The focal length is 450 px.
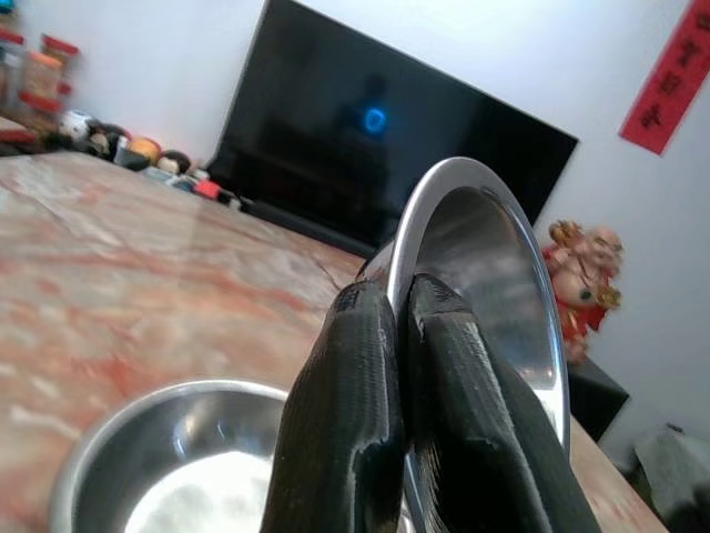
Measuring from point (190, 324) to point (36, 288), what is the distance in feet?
0.435

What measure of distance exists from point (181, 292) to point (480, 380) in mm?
476

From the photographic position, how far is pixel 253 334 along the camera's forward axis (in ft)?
1.524

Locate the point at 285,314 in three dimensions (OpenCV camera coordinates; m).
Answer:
(-0.087, 0.055, 0.540)

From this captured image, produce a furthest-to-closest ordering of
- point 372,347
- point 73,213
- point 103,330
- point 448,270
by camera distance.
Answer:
point 73,213
point 103,330
point 448,270
point 372,347

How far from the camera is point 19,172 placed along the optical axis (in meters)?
0.627

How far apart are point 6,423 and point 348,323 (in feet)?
0.940

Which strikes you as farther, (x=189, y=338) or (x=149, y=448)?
(x=189, y=338)

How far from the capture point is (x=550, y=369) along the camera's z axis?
192 mm

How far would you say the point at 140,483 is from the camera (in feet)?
0.723

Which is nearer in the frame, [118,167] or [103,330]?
[103,330]

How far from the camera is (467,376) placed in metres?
0.063

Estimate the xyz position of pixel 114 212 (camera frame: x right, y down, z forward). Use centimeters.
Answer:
(-34.5, -7.9, 63.3)

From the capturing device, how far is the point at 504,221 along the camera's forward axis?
6.95 inches

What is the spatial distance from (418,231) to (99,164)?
2.956 feet

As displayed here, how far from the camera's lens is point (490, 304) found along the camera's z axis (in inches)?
7.59

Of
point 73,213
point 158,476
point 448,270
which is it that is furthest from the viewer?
point 73,213

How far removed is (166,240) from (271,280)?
15.1 centimetres

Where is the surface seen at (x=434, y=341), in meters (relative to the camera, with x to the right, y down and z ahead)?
(0.012, 0.011, 0.070)

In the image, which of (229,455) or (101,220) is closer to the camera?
(229,455)

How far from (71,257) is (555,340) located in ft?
1.557

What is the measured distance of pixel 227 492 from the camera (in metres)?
0.250

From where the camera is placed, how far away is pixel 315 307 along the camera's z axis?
59.9 centimetres
